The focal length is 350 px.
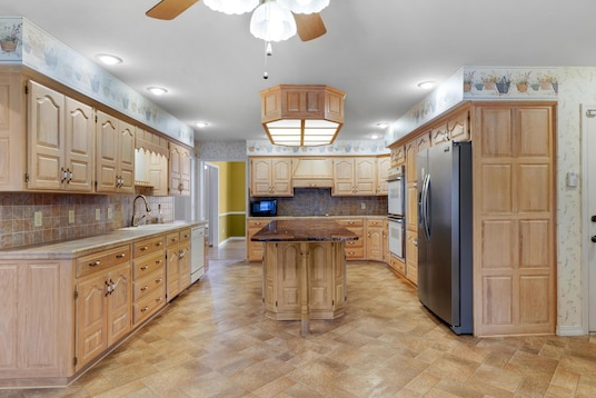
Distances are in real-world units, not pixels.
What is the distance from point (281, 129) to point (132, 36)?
1.71 meters

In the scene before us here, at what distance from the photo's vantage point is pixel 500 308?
310 centimetres

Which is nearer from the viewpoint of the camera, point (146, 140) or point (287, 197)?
point (146, 140)

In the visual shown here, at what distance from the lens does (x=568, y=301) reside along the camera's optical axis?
305 cm

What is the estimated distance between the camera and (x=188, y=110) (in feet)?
15.6

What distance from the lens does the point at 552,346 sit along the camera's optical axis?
286 cm

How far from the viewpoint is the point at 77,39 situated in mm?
2620

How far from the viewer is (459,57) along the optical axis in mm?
2829

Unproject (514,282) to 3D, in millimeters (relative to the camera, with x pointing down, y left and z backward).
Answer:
(751, -1941, -3092)

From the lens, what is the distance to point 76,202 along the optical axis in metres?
3.29

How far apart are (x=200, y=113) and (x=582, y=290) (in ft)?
15.6

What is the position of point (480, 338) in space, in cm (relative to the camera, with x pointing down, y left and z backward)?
(122, -161, -306)

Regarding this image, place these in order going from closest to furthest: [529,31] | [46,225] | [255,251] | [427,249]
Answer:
[529,31]
[46,225]
[427,249]
[255,251]

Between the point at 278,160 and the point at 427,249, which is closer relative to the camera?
the point at 427,249

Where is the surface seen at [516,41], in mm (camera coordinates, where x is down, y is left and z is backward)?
(-1185, -1647, -2538)

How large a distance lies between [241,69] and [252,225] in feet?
12.8

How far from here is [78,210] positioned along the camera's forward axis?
3.32 meters

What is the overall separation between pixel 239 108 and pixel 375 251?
3.72 metres

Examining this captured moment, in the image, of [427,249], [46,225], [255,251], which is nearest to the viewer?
[46,225]

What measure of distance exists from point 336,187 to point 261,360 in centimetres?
452

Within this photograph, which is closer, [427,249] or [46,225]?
[46,225]

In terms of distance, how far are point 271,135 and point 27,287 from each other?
8.72 feet

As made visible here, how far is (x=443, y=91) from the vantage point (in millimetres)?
3481
